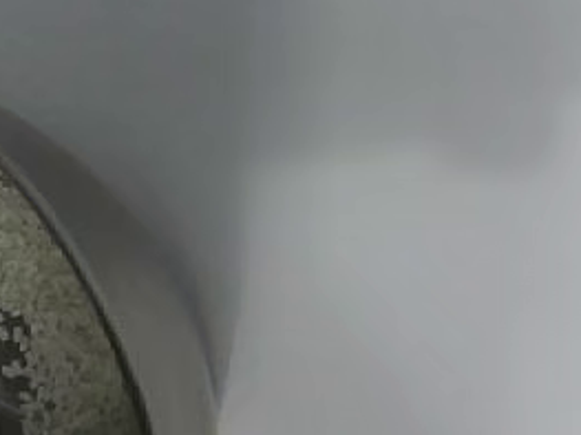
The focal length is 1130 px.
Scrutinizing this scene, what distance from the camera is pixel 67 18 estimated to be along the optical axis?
0.336 metres

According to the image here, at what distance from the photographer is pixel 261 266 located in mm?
322

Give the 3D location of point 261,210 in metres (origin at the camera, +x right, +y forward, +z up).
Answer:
(-0.008, 0.321, 0.002)

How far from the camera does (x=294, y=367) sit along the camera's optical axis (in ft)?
1.050

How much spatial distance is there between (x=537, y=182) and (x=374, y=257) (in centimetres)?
4.9

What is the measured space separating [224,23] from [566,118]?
10.0cm

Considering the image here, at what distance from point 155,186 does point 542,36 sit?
0.118 meters

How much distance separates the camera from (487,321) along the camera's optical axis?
30.4 cm

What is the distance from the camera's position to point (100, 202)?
29.5cm

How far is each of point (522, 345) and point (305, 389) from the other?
62 millimetres

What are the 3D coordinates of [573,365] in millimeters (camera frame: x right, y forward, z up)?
(75, 298, -39)

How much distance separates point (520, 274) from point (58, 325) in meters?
0.128

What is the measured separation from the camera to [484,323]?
0.305m

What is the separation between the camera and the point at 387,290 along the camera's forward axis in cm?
31.2

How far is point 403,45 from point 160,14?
0.237 feet

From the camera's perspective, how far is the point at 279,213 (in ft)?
1.049

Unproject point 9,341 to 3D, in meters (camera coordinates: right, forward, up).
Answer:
(-0.079, 0.325, -0.035)

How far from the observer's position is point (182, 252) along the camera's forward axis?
328 millimetres
